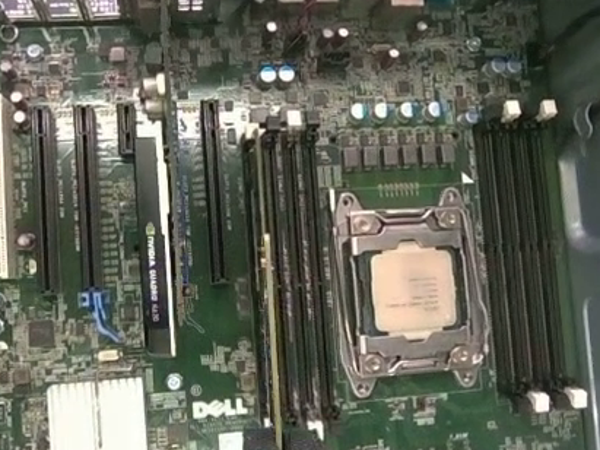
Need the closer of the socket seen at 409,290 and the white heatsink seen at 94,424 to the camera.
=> The white heatsink
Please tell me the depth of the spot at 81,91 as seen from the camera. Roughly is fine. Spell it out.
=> Twenty-eight centimetres
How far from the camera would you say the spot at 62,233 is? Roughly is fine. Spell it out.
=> Twenty-seven centimetres
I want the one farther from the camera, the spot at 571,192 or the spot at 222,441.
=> The spot at 571,192
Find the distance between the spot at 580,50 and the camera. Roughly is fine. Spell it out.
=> Thirty-one centimetres
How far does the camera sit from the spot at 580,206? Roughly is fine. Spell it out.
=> Thirty-two centimetres
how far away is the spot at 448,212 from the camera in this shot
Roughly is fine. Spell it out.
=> Thirty-one centimetres
